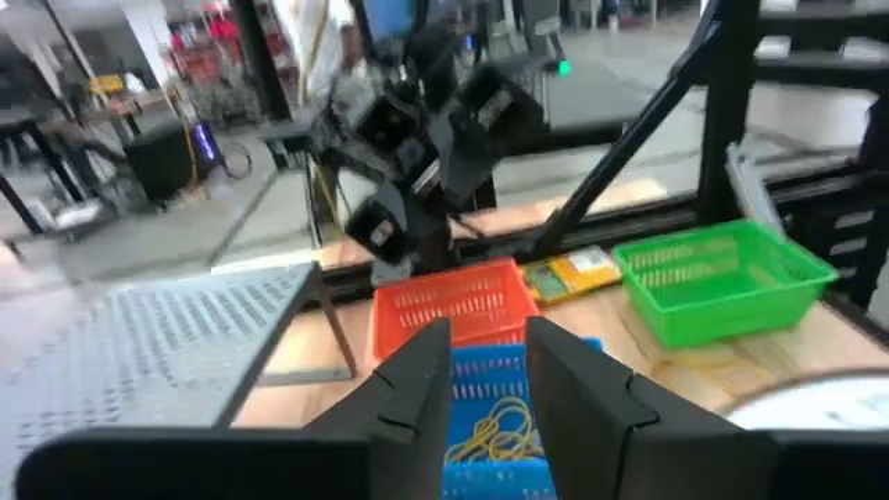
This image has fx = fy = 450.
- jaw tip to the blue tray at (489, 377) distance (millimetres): 291
